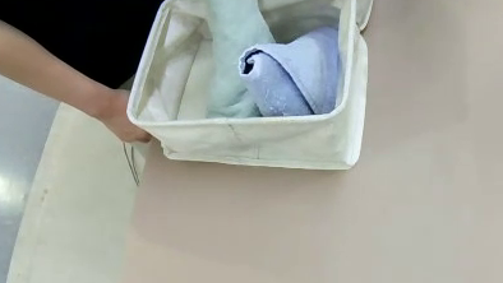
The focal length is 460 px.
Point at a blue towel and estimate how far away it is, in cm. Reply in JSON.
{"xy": [291, 79], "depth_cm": 50.3}
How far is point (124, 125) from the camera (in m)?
0.750
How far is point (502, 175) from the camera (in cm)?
57.1
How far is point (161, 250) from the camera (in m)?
0.616
